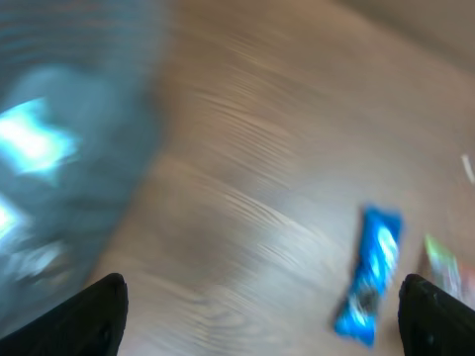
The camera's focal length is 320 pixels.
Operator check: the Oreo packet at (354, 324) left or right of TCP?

Right.

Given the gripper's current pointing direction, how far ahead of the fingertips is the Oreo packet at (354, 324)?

25.1 cm.

